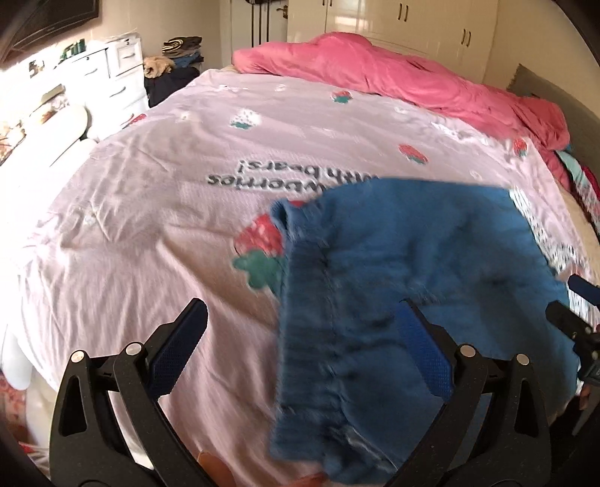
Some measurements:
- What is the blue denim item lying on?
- It is lying on the pale pink sheet on the bed.
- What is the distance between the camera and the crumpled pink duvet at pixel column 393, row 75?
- ~568 mm
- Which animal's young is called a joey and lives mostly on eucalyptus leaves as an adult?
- The koala
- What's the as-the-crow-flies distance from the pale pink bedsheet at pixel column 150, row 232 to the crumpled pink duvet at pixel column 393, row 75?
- ~790 mm
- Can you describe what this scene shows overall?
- This is a bedroom seen from a camera mounted by a black gripper, whose jaws show at the bottom. Most of the view is a bed with some fabric items lying on it. Cabinets and drawers stand around the edges of the room.
